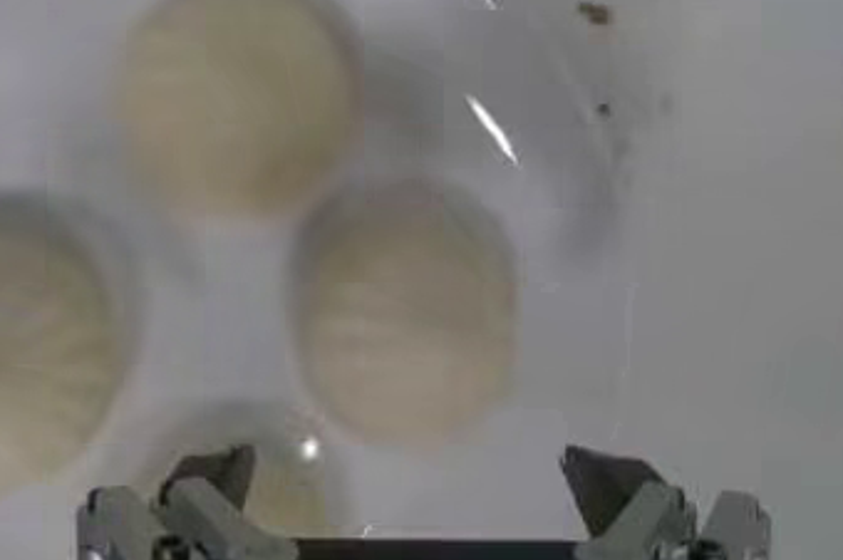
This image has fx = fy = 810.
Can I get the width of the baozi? about 0.085 meters
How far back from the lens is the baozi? about 0.297 meters
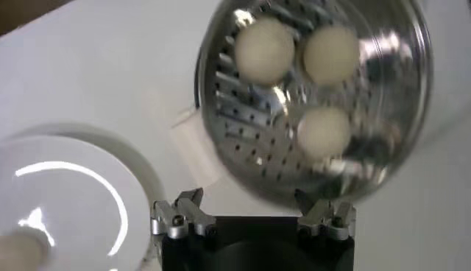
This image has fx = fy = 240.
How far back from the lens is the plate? about 0.432 meters
